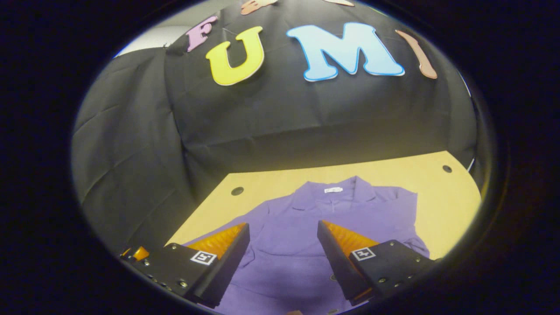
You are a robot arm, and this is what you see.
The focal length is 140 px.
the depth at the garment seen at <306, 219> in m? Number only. 0.317
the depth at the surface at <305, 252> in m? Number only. 0.222
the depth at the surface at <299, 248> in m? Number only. 0.236
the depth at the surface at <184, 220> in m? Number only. 0.712
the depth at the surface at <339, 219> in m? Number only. 0.280
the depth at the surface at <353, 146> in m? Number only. 0.448
